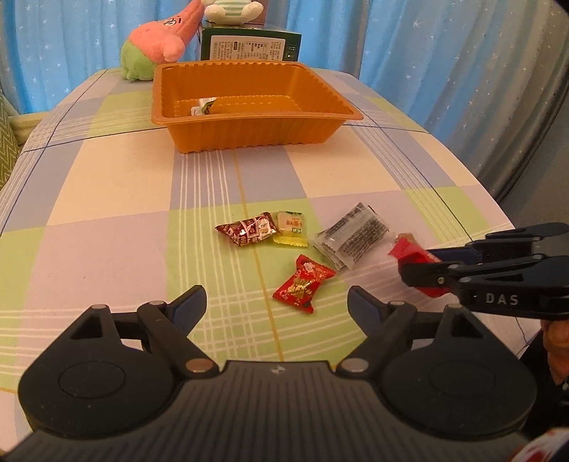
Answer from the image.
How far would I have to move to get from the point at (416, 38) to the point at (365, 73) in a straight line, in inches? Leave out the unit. 9.6
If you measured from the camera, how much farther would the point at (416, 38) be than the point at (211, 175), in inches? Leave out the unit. 14.2
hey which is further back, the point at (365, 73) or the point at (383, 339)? point at (365, 73)
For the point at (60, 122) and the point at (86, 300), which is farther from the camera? point at (60, 122)
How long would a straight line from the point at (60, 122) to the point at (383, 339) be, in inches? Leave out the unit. 21.2
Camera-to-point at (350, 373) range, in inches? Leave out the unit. 2.2
